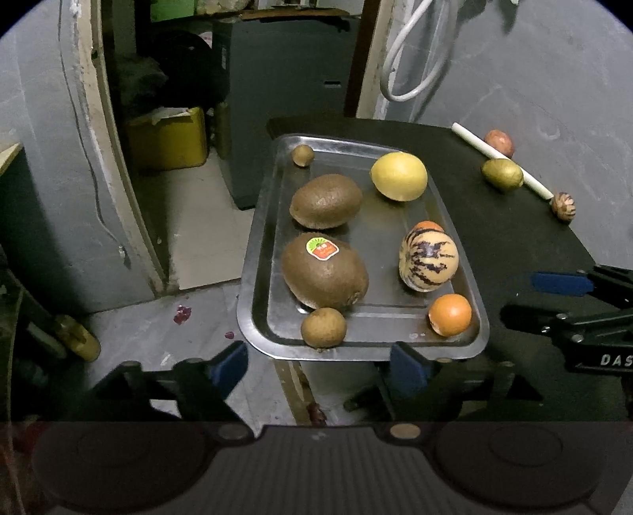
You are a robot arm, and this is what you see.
Please compare the yellow citrus and the striped melon and say which is nearer to the camera.
the striped melon
Am I right that the small brown fruit at (323,327) is wider than 0.06 m? Write 1 for yes and 0 for no.
0
What's the distance to the small brown fruit at (323,327) from the camera position?
0.182 m
the depth at the orange?
0.207 m
Determine whether the small striped fruit at (563,204) or the steel tray is closer to the camera.
the steel tray
